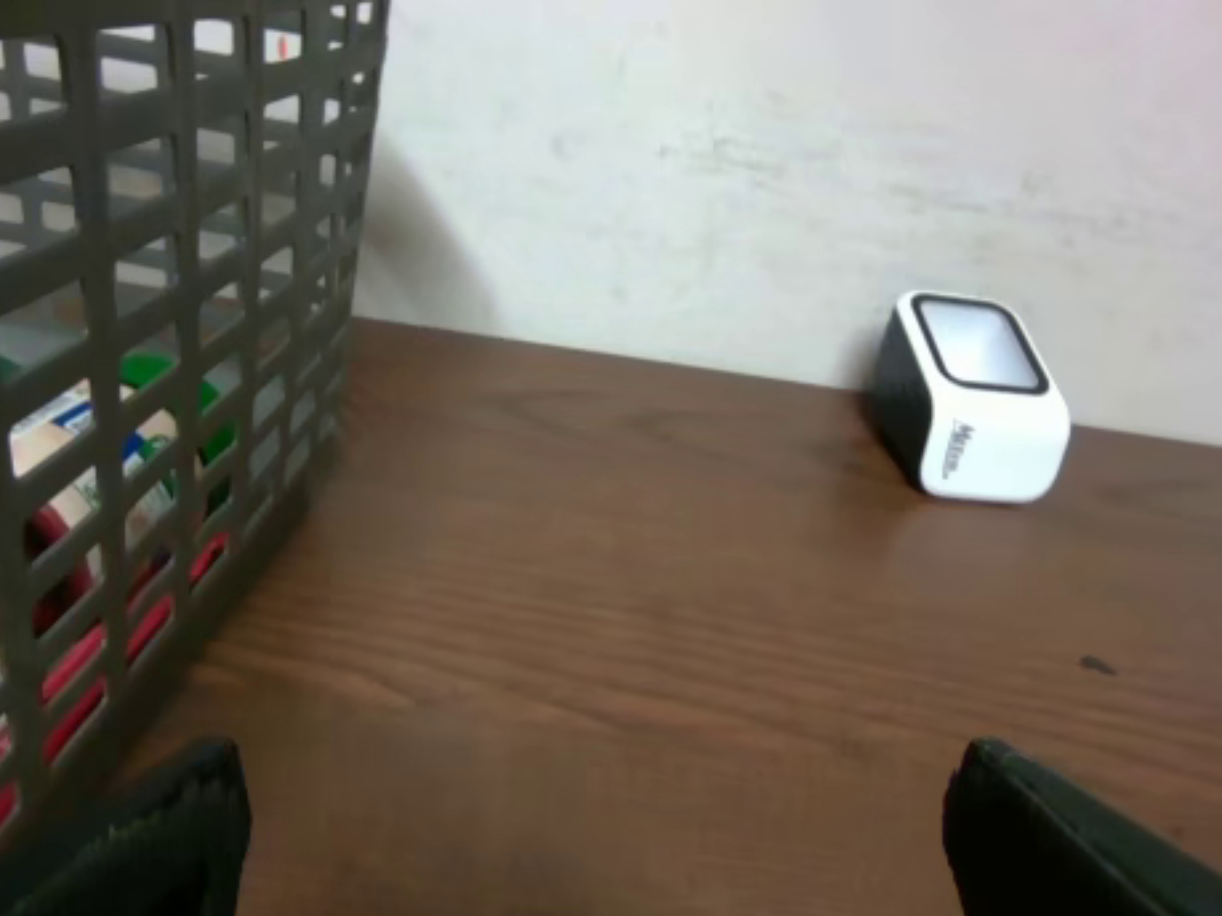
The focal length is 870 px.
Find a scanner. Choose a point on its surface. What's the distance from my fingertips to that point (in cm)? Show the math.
Where the fingertips would meet: pixel (583, 786), depth ≈ 9.5 cm
Scanner: pixel (978, 395), depth ≈ 48.7 cm
Ahead = object depth - fingertip depth = 48.7 - 9.5 = 39.2 cm
Right of the fingertips ≈ 21.9 cm
Down from the fingertips ≈ -8.1 cm
Straight-line distance = √(ahead² + right² + down²) = √(39.2² + 21.9² + (-8.1)²) = 45.6 cm
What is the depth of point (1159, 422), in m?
0.639
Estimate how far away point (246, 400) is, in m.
0.299
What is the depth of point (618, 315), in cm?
60.9
